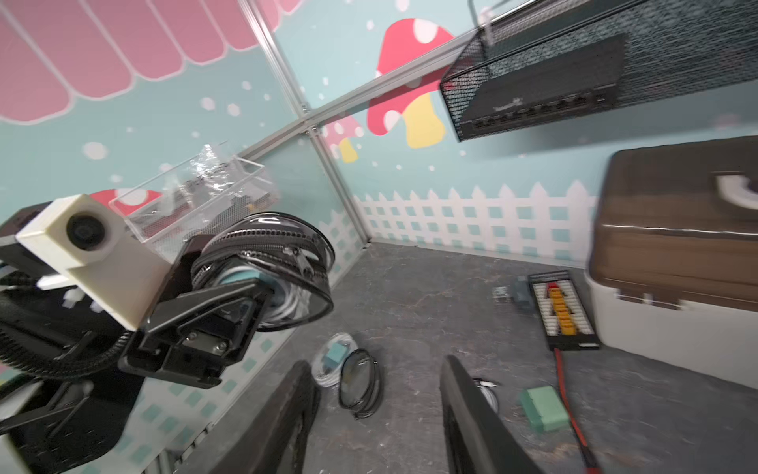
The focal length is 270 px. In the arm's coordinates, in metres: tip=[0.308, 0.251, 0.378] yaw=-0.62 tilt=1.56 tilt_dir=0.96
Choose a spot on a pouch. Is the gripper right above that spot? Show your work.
Pouch: pixel (283, 262)
Where the gripper would land: below the image
Error right in the image ≈ -0.047 m
Error up in the image ≈ 0.066 m
Image right, in the arm's axes = (cos(yaw), sin(yaw)) = (cos(-0.62), sin(-0.62)) = (0.814, -0.581)
Image up, in the arm's axes = (-sin(yaw), cos(yaw)) = (0.581, 0.814)
Move = error right × image right + error up × image up = -0.047 × (0.814, -0.581) + 0.066 × (0.581, 0.814) = (0.000, 0.081) m
Target = tip + move = (0.308, 0.251) + (0.000, 0.081) = (0.308, 0.332) m
Length of the move = √(0.000² + 0.081²) = 0.081 m
Lined up (within 0.02 m)? 0.081 ≥ 0.02, so no
